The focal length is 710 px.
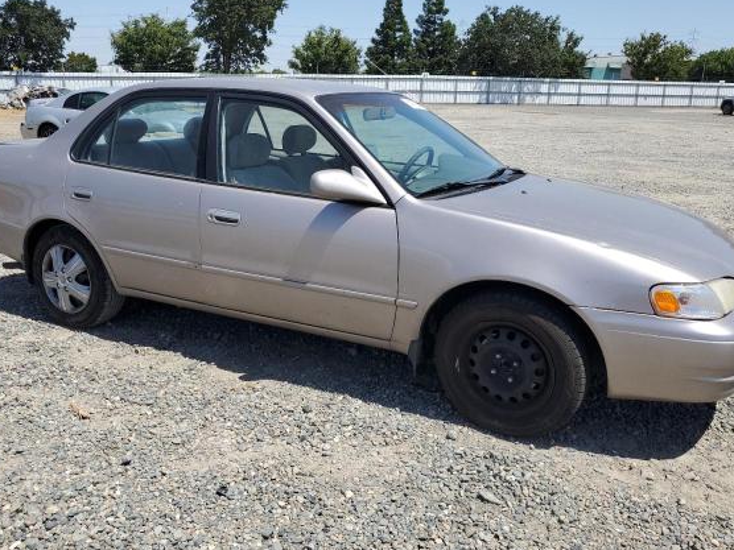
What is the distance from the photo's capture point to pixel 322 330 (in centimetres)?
384

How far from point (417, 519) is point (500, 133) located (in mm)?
21514

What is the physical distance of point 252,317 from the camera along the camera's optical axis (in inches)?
159

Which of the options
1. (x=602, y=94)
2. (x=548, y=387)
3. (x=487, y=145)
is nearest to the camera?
(x=548, y=387)

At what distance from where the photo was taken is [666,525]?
2.81 m

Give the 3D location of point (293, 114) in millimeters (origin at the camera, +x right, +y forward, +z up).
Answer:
(-419, 4019, 922)

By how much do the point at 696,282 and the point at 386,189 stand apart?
4.93 ft

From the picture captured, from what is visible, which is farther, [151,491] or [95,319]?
[95,319]

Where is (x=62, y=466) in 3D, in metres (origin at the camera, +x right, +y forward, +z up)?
(-1.35, 3.14, -0.85)

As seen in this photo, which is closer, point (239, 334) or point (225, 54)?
point (239, 334)

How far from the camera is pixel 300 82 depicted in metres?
4.24

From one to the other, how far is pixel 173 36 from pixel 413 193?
223 feet

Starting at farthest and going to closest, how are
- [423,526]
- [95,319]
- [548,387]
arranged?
1. [95,319]
2. [548,387]
3. [423,526]

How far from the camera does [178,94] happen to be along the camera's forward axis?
14.2 ft

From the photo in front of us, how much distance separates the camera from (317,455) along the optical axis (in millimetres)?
3268

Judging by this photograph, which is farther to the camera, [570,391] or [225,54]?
[225,54]

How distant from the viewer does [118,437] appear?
339cm

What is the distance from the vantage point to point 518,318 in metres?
3.25

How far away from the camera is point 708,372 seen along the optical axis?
3.07 meters

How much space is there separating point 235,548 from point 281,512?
0.89 ft

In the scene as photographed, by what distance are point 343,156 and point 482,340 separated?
121 centimetres

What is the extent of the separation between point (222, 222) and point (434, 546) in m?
2.11

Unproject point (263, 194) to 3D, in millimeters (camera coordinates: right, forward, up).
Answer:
(-568, 3860, 442)
